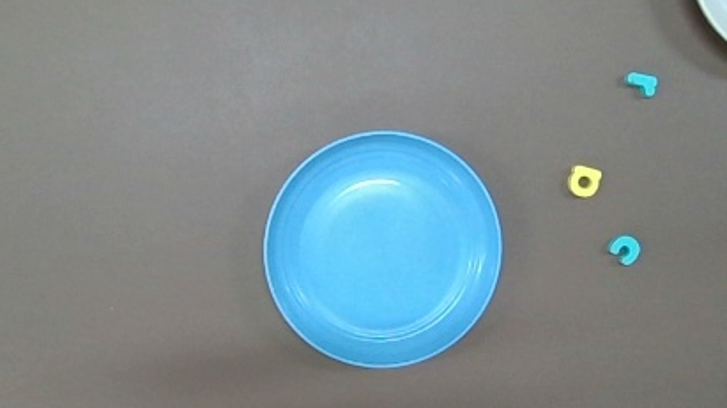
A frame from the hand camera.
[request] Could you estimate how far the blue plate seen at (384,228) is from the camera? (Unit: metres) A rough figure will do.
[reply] The z-distance from the camera to the blue plate seen at (384,228) is 0.58m.
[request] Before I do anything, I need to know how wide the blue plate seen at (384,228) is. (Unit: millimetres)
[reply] The width of the blue plate seen at (384,228) is 197mm.
